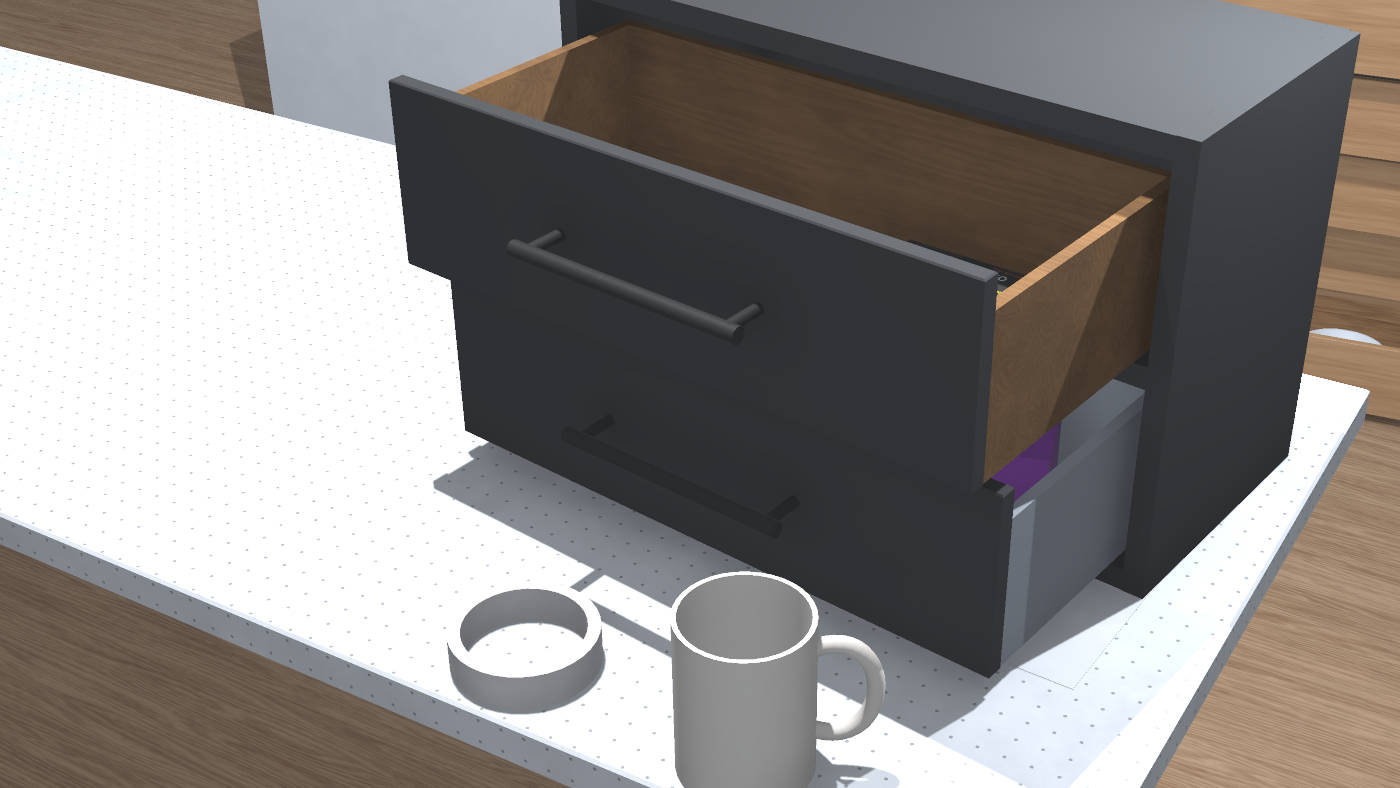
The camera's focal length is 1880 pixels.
Straight-line distance, the mug at pixel (760, 697) to the spot at (1262, 370): 44 cm.
The spot at (1262, 370) has a depth from the camera of 120 cm.
The spot at (188, 2) and the spot at (583, 602) sit about 393 cm from each other.
The depth of the mug at pixel (760, 697) is 97 cm.
From the lens, the spot at (583, 602) is about 114 cm away.
The estimated depth of the spot at (877, 613) from the camera is 112 cm.
Of the spot at (695, 627) and the spot at (188, 2), the more distant from the viewpoint is the spot at (188, 2).
